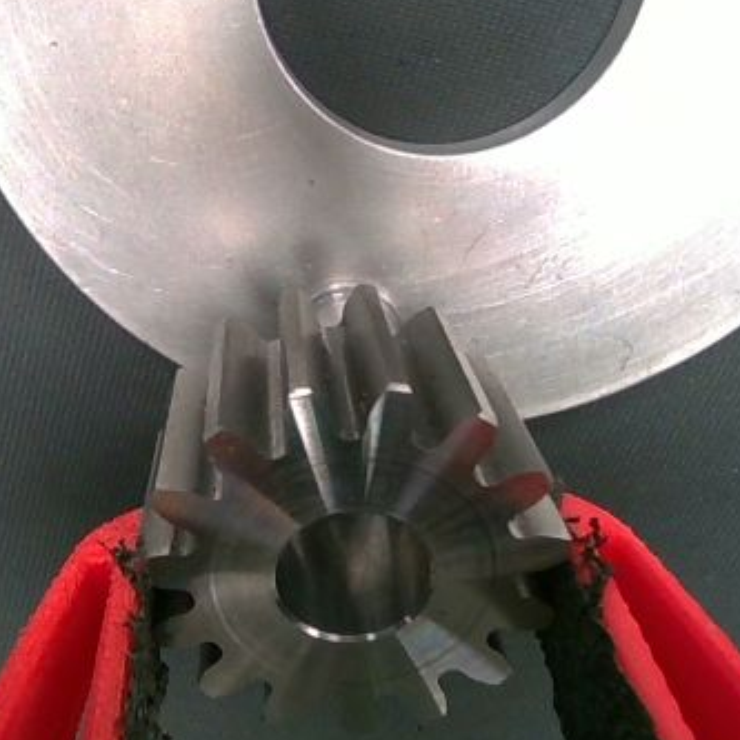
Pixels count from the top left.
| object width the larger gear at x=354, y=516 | 1.5 inches |
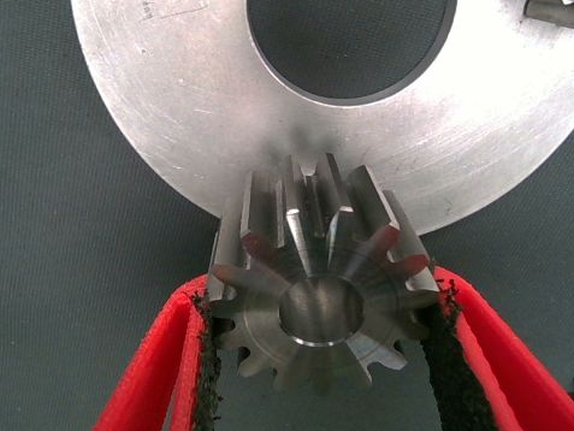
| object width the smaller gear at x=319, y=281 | 1.5 inches |
